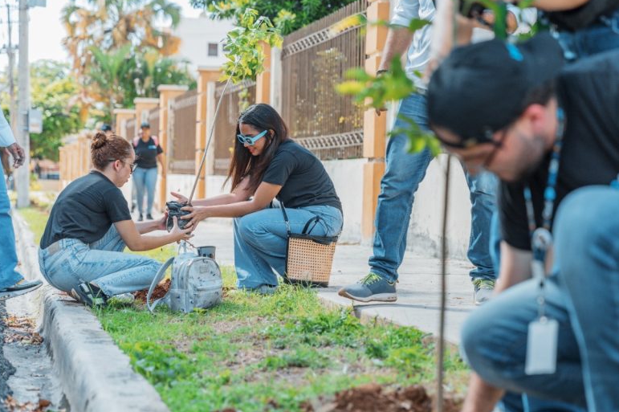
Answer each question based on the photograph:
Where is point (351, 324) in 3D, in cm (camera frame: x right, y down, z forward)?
(20, 57, 447)

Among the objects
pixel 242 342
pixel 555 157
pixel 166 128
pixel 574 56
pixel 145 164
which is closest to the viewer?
pixel 555 157

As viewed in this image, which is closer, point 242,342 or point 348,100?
point 242,342

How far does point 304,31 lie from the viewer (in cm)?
1192

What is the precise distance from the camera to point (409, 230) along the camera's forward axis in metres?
8.91

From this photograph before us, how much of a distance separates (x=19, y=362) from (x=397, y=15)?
273cm

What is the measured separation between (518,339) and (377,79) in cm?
72

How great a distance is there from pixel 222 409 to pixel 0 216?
3744 mm

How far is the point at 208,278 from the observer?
17.0 ft

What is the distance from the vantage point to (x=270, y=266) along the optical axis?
19.5 feet

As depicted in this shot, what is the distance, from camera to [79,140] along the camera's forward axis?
36.0 meters

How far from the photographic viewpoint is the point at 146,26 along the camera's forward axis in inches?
1662

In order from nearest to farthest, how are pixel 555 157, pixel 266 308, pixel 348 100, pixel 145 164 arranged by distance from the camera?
pixel 555 157
pixel 266 308
pixel 348 100
pixel 145 164

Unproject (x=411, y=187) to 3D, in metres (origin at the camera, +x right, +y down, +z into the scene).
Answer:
(0.54, -0.10, 4.91)

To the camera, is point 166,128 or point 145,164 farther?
point 166,128

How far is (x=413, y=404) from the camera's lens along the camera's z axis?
2.84 meters

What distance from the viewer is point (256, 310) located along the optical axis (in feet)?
16.9

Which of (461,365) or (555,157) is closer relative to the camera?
(555,157)

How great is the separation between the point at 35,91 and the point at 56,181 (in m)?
5.66

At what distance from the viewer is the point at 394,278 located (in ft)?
16.6

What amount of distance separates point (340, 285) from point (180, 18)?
38014 mm

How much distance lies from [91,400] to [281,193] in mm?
2880

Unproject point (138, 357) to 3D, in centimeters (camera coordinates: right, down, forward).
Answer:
(-69, 61, 376)
